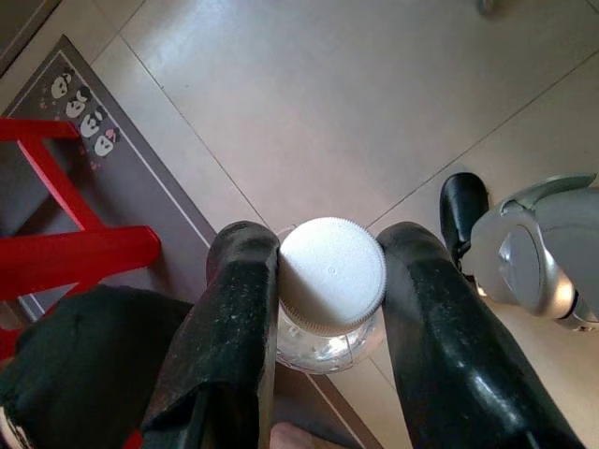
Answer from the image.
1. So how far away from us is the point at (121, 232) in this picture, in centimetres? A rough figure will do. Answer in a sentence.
Along the camera's viewing axis, the point at (121, 232) is 69 cm out.
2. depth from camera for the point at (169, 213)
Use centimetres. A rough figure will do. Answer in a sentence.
The point at (169, 213) appears at a camera distance of 74 cm.
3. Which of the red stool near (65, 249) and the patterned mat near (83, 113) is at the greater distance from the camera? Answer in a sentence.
From the camera's viewpoint, the farther of the red stool near (65, 249) and the patterned mat near (83, 113) is the patterned mat.
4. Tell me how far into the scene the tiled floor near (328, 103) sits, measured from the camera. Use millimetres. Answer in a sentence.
Along the camera's viewing axis, the tiled floor near (328, 103) is 647 mm out.
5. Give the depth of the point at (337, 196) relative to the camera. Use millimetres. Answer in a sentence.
From where the picture was taken, the point at (337, 196) is about 654 mm away.
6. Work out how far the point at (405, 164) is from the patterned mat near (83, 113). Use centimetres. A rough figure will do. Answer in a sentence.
Measured point to point, the point at (405, 164) and the patterned mat near (83, 113) are 65 cm apart.
